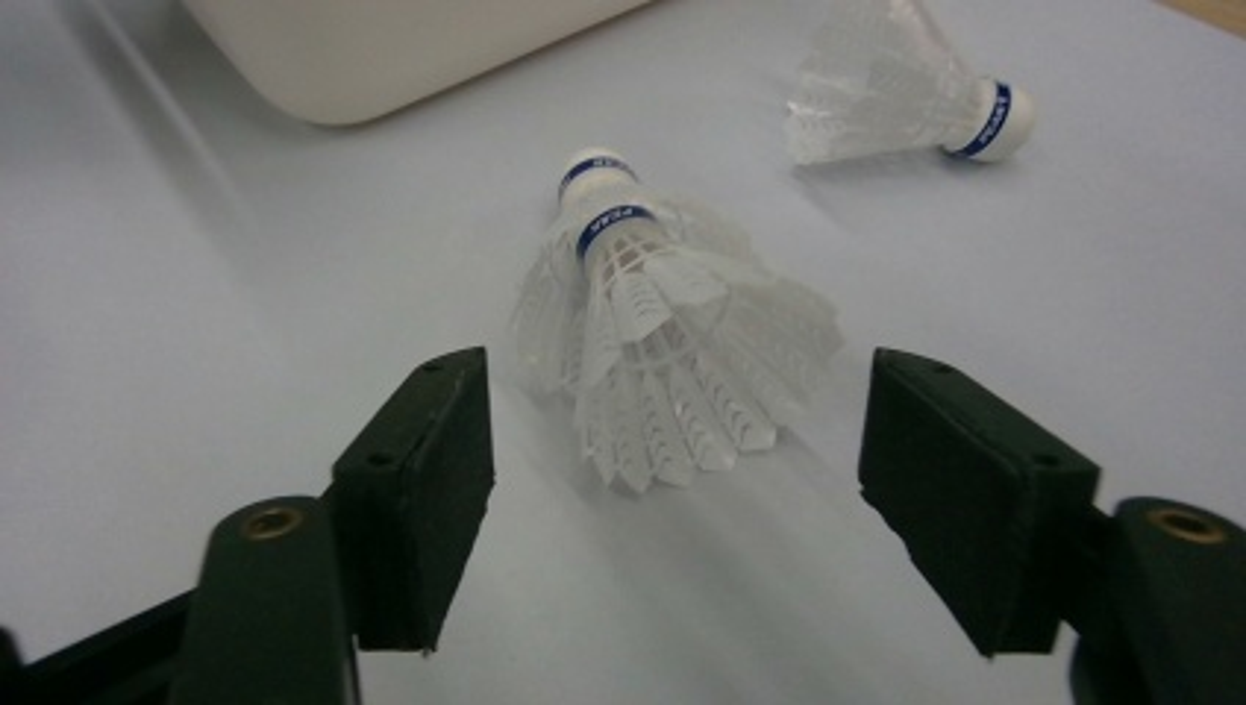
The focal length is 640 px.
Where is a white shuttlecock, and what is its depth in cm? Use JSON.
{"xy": [894, 95], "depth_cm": 22.1}
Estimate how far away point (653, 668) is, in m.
0.14
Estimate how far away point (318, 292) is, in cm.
19.4
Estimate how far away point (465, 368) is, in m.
0.09
